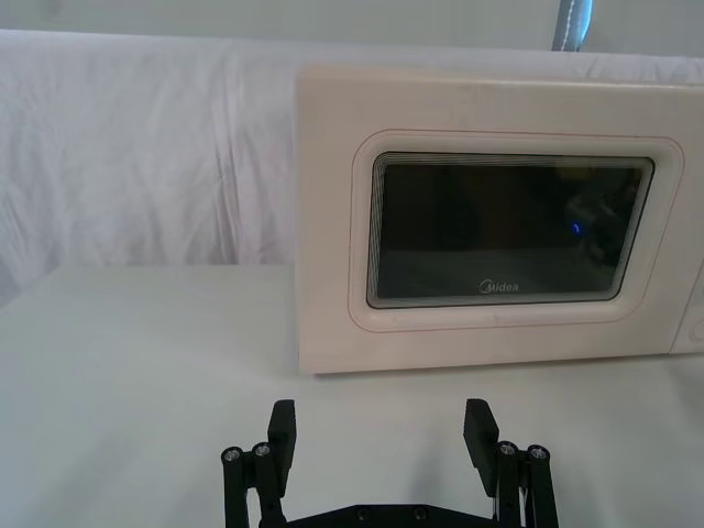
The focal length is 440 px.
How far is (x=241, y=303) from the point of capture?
530 mm

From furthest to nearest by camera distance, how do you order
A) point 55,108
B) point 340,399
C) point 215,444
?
point 55,108 → point 340,399 → point 215,444

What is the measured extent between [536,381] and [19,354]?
49.1 cm

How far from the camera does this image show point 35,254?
668 mm

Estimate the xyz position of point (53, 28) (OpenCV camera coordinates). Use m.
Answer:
(-0.548, -0.430, 0.785)

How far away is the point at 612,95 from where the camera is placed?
31.0 centimetres

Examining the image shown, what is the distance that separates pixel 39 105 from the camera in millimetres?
599

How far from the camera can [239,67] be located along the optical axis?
23.75 inches

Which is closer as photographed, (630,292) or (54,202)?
(630,292)

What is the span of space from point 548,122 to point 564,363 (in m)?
0.230

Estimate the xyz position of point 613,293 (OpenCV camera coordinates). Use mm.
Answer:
(233, 26, 390)

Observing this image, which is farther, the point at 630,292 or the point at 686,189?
the point at 630,292

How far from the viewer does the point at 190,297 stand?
54.2cm

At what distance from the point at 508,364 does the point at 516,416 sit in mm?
69

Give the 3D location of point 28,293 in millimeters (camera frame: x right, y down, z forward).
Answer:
(-407, 36, 537)

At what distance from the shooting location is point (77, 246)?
0.670 meters

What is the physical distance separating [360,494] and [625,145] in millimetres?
318

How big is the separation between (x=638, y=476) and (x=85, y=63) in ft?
2.495

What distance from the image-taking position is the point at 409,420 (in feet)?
1.137

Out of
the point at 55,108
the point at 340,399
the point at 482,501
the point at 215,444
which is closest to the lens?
the point at 482,501

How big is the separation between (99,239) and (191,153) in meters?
0.201

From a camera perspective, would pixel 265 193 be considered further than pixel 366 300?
Yes

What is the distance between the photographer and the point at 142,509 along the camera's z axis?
0.893 feet
